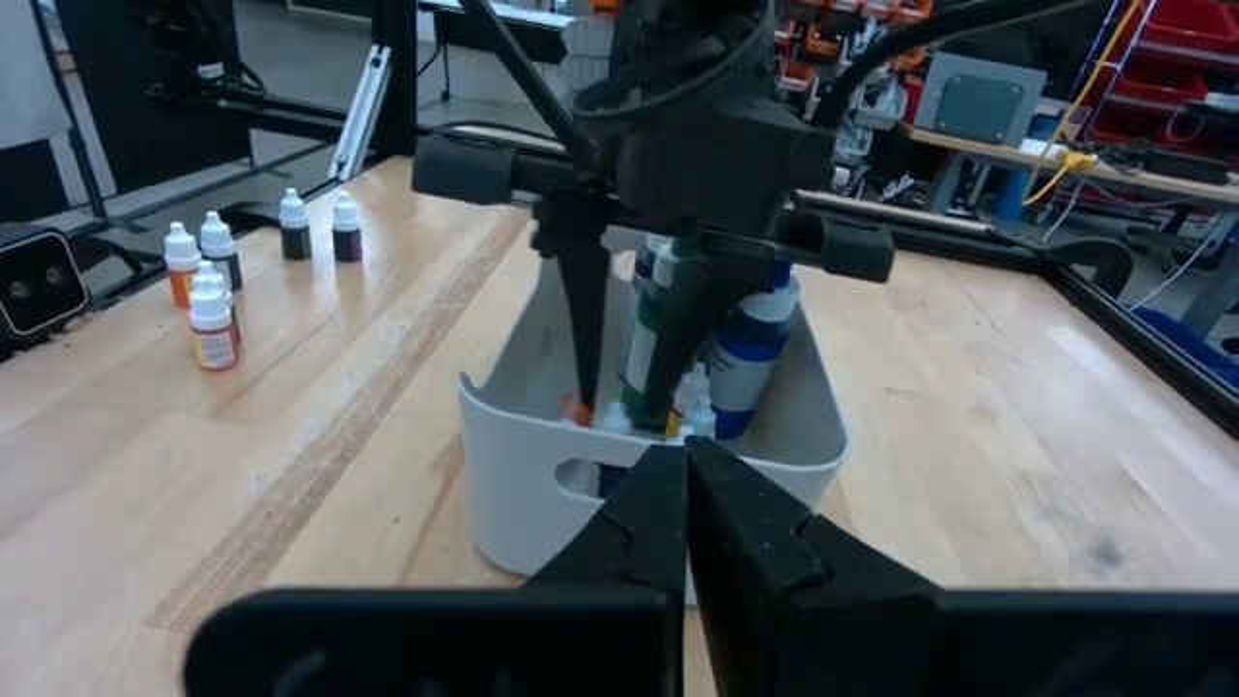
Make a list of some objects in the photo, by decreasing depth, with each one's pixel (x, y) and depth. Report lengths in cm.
1. red plastic bin: [1114, 124]; 339.3 cm
2. red plastic bin: [1150, 80]; 330.4 cm
3. white plastic bin: [852, 148]; 198.4 cm
4. white plastic bin: [889, 107]; 193.8 cm
5. gray metal box: [967, 97]; 190.5 cm
6. white plastic bin: [517, 444]; 20.3 cm

